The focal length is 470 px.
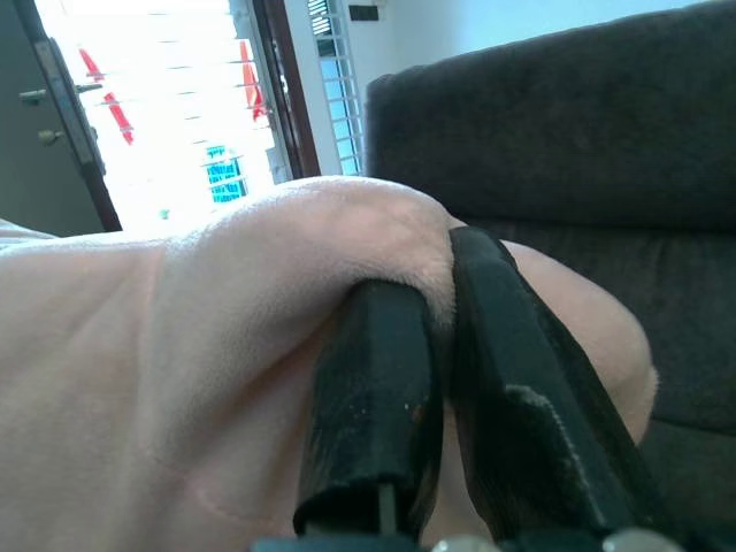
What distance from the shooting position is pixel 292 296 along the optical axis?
7.0 cm

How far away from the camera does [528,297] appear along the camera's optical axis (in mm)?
66

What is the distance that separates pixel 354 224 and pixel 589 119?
504 mm

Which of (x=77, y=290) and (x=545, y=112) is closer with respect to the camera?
(x=77, y=290)

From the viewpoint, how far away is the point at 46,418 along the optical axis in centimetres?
9.5

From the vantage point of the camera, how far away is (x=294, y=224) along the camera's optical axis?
2.89 inches

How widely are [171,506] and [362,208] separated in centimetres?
6.4

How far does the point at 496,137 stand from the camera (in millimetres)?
564

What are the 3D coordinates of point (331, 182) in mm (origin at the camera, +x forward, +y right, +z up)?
(81, -6, 15)

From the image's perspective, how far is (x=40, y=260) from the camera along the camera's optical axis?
117mm

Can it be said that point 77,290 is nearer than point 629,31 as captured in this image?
Yes

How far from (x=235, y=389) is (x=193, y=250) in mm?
26

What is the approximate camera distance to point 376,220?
0.075m

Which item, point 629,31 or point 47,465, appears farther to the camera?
point 629,31

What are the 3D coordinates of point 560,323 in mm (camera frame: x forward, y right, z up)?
(65, 27, -8)

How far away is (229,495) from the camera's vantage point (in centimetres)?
8.2

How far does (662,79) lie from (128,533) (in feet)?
1.785

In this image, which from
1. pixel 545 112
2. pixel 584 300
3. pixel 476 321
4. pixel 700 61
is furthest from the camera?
pixel 545 112

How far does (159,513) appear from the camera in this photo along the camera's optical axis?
0.278ft

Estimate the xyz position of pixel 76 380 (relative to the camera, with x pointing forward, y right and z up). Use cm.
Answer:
(9.7, -6.2, -2.4)

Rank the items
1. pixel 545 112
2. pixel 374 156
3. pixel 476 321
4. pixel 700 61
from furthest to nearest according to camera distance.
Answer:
pixel 374 156, pixel 545 112, pixel 700 61, pixel 476 321

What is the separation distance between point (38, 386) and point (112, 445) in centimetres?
2.3
